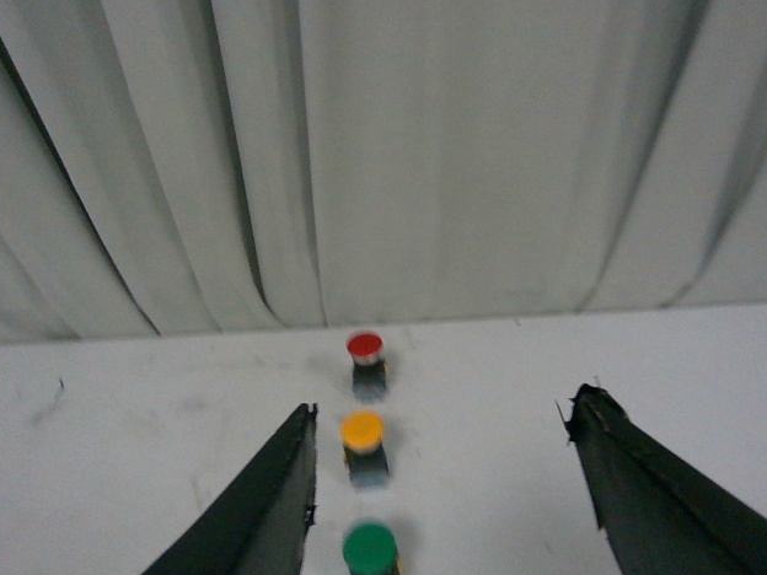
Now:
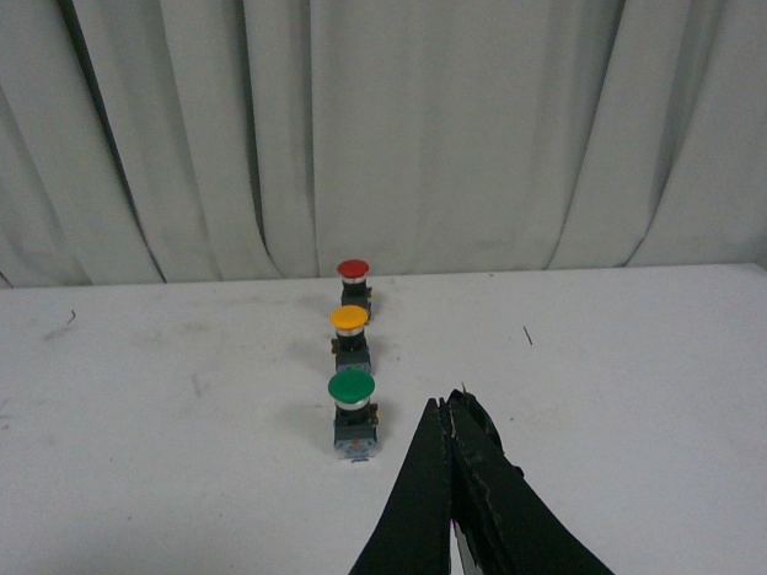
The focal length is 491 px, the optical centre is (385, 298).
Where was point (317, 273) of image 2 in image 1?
[324, 322]
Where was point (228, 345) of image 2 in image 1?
[229, 431]
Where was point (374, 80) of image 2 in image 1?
[383, 130]
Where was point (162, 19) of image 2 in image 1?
[121, 68]
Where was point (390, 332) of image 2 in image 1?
[407, 411]
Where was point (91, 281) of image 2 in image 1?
[78, 336]
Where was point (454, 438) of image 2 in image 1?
on the gripper
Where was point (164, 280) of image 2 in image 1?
[157, 333]
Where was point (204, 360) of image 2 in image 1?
[205, 454]
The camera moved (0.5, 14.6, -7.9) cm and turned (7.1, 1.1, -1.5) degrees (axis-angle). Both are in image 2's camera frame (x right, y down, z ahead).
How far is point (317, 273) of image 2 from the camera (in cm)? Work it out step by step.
In image 1: (324, 322)
Lens distortion: small
Corrected for the turn = (324, 322) rotated by (-7.1, -1.1, 1.5) degrees = (312, 382)
Disparity in y = 382 − 273 = 109 px
Pixels from centre = 382 − 298 = 84 px
Depth = (focal length × move down − pixels from centre × move ahead) / disparity = (491 × 14.6 − 84 × (-7.9)) / 109 = (7168.6 − (-663.6)) / 109 = 7832.2 / 109 = 71.9 cm
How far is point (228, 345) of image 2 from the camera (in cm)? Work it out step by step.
In image 1: (229, 431)
Lens distortion: small
Corrected for the turn = (229, 431) rotated by (-7.1, -1.1, 1.5) degrees = (207, 496)
Disparity in y = 496 − 345 = 151 px
Pixels from centre = 496 − 298 = 198 px
Depth = (focal length × move down − pixels from centre × move ahead) / disparity = (491 × 14.6 − 198 × (-7.9)) / 151 = (7168.6 − (-1564.2)) / 151 = 8732.8 / 151 = 57.8 cm
